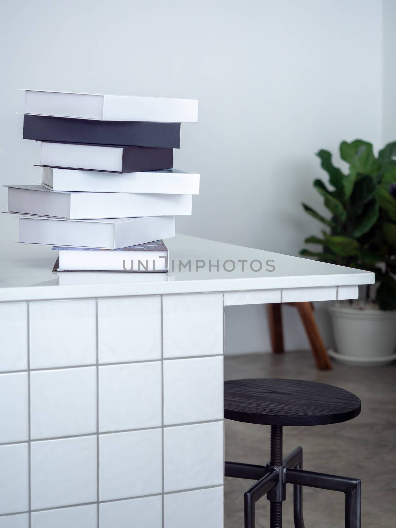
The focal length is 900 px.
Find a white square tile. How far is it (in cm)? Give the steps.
Position in the image: (63, 472)
Edge pixels: (34, 509), (94, 435)
Size in the image = sqrt((94 - 34)^2 + (509 - 435)^2) = 95 px
Actual size: about 14.1 cm
Distance from the camera = focal length * actual size / size in the image = 900 * 14.1 / 95 = 133.6 cm
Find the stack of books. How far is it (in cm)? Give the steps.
Position in the image: (104, 179)
Edge pixels: (101, 271), (109, 95)
Size in the image = sqrt((109 - 101)^2 + (271 - 95)^2) = 176 px
Actual size: about 27.5 cm
Distance from the camera = focal length * actual size / size in the image = 900 * 27.5 / 176 = 140.6 cm
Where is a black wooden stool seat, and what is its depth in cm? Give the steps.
Position in the image: (287, 402)
Edge pixels: (224, 399), (359, 406)
Size in the image = sqrt((359 - 224)^2 + (406 - 399)^2) = 135 px
Actual size: about 24.8 cm
Distance from the camera = focal length * actual size / size in the image = 900 * 24.8 / 135 = 165.3 cm
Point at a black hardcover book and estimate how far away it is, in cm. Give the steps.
Position in the image: (101, 132)
Edge pixels: (23, 126), (179, 136)
Size in the image = sqrt((179 - 23)^2 + (136 - 126)^2) = 156 px
Actual size: about 24.5 cm
Distance from the camera = focal length * actual size / size in the image = 900 * 24.5 / 156 = 141.3 cm
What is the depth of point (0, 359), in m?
1.298
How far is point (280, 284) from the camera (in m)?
1.380
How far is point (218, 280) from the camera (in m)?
1.367
